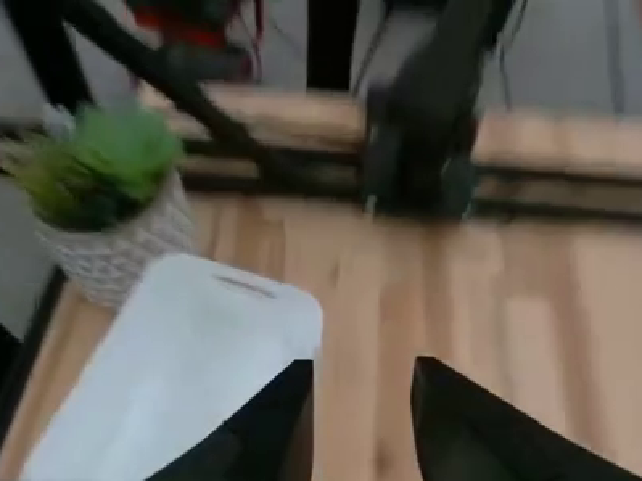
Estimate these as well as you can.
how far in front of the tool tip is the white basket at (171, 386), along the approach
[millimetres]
234 mm.
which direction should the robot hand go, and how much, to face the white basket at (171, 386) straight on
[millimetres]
Left by 114 mm, then down by 144 mm.
